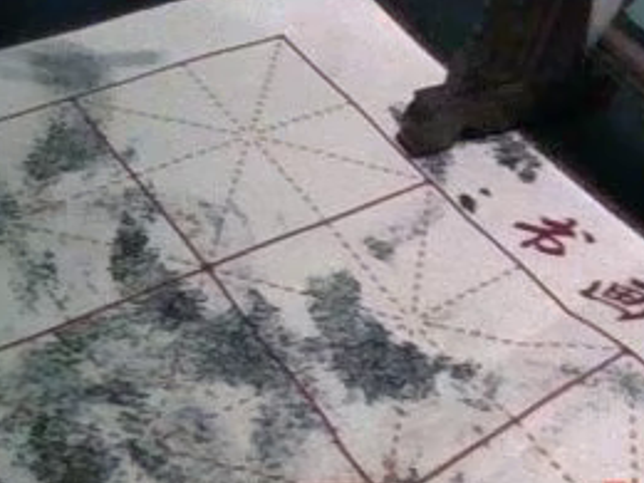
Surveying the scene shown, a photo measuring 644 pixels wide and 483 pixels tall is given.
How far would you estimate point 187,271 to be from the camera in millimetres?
321

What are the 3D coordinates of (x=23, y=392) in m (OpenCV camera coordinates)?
(-0.087, 0.044, 0.279)

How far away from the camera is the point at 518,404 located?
300 millimetres

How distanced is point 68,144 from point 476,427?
7.00 inches

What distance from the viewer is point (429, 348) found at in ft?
1.034

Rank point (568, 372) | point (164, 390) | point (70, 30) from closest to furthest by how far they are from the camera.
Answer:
point (164, 390), point (568, 372), point (70, 30)

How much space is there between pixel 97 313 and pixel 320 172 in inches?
4.13

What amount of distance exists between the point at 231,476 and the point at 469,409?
0.252 ft

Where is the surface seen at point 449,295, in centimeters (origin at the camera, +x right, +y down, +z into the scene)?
(4.3, 1.9, 33.2)

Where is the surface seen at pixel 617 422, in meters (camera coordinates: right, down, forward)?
(0.090, 0.055, 0.297)

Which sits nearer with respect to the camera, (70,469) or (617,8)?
(70,469)

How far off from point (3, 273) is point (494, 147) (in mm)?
194

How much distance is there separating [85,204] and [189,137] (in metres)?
0.052

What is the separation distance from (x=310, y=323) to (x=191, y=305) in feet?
0.127

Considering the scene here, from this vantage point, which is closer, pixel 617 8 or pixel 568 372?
pixel 568 372

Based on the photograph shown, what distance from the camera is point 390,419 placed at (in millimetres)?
293

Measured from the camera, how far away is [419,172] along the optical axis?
0.374m

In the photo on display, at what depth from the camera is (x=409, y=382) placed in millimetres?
304

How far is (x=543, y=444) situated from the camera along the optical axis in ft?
0.952

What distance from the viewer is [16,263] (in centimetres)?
31.2

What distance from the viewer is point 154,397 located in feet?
0.938

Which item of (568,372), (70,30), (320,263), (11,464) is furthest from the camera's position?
(70,30)

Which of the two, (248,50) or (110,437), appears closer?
(110,437)
